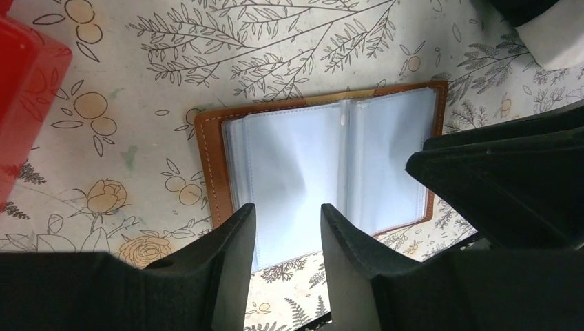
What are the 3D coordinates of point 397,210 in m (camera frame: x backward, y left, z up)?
(-0.209, -0.073, -0.030)

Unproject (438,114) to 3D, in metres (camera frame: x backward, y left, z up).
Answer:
(-0.195, -0.096, 0.036)

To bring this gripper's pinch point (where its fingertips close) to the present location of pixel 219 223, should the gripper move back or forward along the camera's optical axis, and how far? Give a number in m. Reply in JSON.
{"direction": "forward", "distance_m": 0.019}

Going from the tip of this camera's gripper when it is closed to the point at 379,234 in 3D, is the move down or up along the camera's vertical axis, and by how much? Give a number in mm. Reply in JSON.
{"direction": "down", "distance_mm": 29}

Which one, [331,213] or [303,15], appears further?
[303,15]

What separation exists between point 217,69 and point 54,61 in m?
0.062

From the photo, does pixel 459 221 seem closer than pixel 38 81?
No

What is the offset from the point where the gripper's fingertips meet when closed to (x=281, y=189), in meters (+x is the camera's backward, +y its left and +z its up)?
(-0.021, 0.005, 0.006)

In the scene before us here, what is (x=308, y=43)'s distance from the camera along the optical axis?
151 mm

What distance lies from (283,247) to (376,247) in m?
0.105

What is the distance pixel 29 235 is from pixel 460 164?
21.3 centimetres

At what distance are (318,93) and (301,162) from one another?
3.9cm

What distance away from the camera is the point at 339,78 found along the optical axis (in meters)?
0.165

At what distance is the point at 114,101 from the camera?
0.425 ft

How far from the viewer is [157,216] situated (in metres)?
0.155

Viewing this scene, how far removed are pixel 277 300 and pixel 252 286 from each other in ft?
0.084

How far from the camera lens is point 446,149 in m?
0.159

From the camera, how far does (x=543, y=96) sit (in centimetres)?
23.4

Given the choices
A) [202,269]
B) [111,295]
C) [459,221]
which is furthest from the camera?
[459,221]

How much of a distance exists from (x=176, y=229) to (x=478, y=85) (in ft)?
0.714

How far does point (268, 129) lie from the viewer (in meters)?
0.154

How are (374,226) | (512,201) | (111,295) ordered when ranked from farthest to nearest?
1. (374,226)
2. (512,201)
3. (111,295)

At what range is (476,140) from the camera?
173 millimetres

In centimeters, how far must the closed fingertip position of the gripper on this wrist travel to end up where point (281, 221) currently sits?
3.1

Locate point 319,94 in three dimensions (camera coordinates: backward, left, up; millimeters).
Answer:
(-164, -15, 41)

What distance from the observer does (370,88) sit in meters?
0.174
